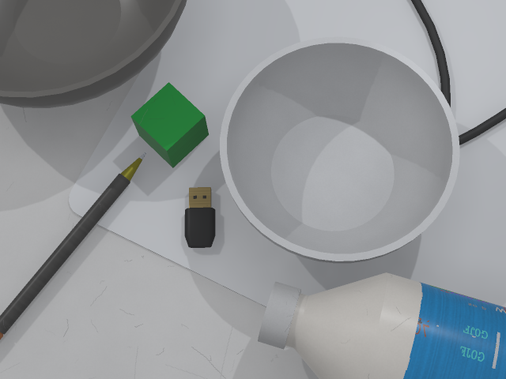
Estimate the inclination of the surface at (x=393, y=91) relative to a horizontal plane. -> 63°.
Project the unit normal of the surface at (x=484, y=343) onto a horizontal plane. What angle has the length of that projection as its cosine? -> 75°.
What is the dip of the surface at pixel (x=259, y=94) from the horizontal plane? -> 70°.
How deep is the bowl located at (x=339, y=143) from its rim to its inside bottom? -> 4.3cm.
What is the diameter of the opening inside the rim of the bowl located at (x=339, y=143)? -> 11.2cm.
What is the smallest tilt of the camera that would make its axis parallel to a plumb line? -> 17°.
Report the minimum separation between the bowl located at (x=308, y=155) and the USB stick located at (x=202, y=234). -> 2.2cm.
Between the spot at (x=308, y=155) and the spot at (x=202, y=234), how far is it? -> 7.3cm.
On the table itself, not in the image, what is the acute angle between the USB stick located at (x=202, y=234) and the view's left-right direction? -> 89°.
